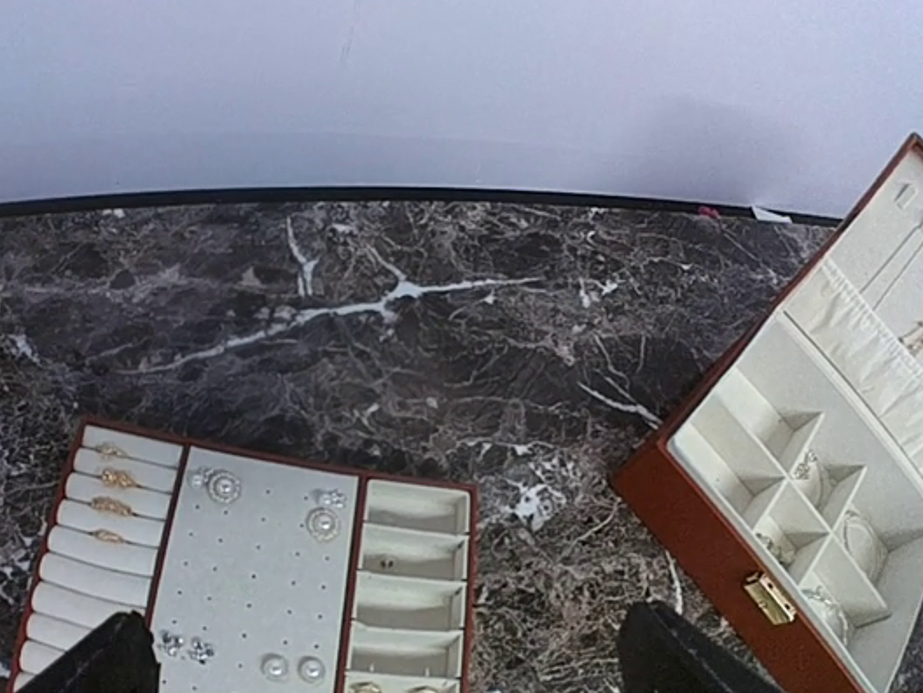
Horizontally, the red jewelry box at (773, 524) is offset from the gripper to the right.
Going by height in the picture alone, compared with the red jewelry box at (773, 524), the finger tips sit lower.
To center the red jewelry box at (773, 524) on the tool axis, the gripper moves 265mm right and 167mm down.
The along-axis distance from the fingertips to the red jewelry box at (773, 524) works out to 188mm.
